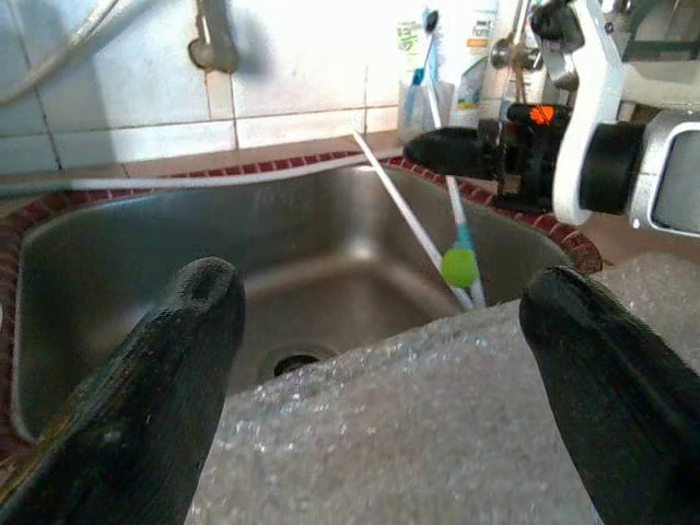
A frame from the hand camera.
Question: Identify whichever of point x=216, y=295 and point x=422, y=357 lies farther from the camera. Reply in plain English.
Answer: point x=422, y=357

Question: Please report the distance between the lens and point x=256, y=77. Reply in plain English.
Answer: Point x=256, y=77 sits about 520 mm away.

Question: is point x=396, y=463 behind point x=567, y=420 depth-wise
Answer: Yes.

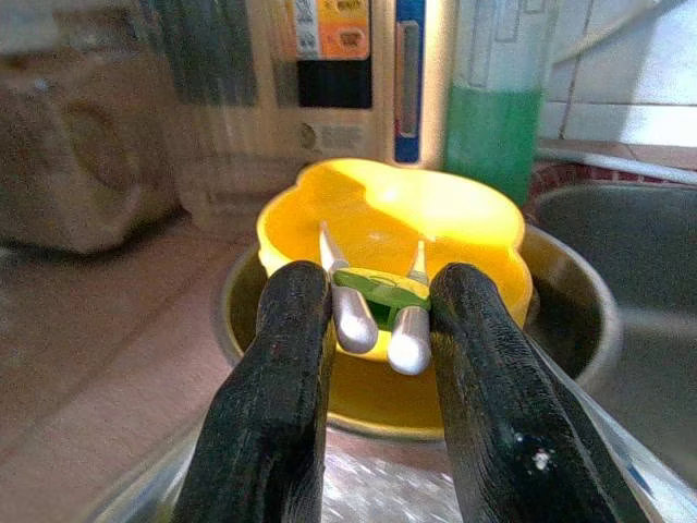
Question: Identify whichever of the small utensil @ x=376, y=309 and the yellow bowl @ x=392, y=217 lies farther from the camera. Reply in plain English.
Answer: the yellow bowl

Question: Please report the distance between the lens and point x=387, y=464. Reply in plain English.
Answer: Point x=387, y=464 sits about 131 mm away.

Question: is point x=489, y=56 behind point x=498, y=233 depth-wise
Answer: Yes.

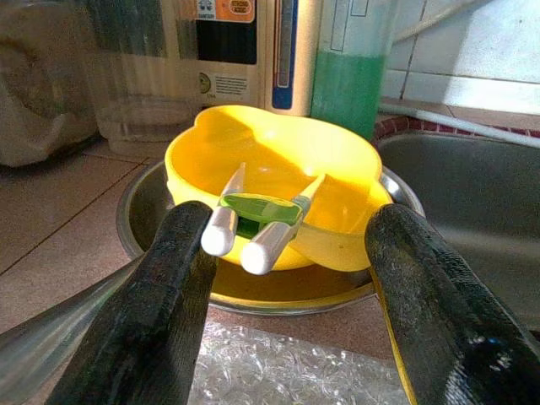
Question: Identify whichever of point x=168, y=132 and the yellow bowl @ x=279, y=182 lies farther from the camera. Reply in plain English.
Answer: point x=168, y=132

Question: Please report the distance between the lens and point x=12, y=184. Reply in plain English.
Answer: Point x=12, y=184 sits about 245 mm away.

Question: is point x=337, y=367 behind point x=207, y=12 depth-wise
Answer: No.

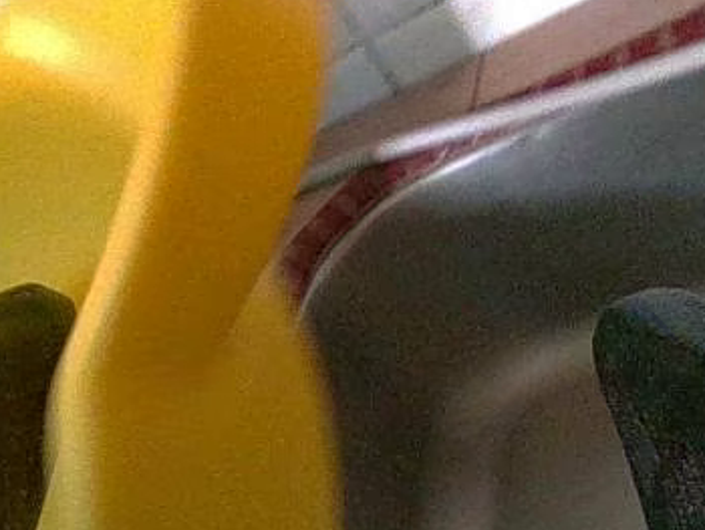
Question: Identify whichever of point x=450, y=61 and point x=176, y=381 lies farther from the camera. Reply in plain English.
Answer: point x=450, y=61

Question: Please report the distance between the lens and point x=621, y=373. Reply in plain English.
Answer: Point x=621, y=373 sits about 97 mm away.

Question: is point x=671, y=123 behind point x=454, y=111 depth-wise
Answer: No.

